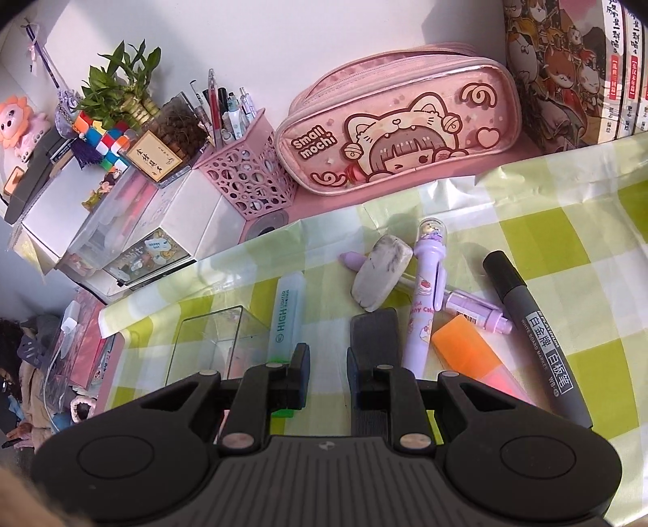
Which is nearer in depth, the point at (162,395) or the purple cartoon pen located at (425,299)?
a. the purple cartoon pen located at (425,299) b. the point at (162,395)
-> b
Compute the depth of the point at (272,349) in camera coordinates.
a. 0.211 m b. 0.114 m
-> a
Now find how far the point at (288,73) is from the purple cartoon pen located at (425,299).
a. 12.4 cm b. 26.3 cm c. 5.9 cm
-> b
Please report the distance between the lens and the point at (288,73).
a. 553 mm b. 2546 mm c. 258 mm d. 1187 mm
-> c
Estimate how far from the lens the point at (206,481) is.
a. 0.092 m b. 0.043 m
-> b
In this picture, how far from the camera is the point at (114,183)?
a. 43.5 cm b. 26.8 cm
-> b
